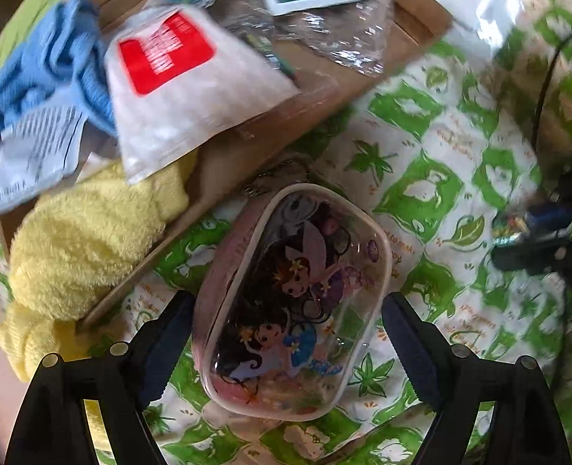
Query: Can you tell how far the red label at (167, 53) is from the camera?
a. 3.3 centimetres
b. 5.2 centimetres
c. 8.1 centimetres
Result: c
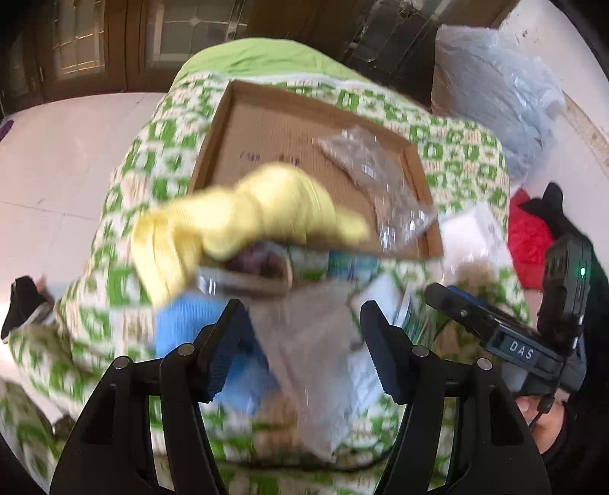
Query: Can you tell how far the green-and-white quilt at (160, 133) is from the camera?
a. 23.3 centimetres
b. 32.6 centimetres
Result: a
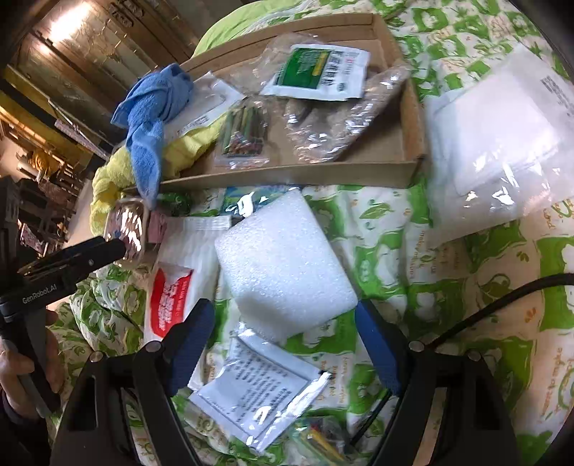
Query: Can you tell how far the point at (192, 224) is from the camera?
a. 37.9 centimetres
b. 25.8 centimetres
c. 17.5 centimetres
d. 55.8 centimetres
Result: c
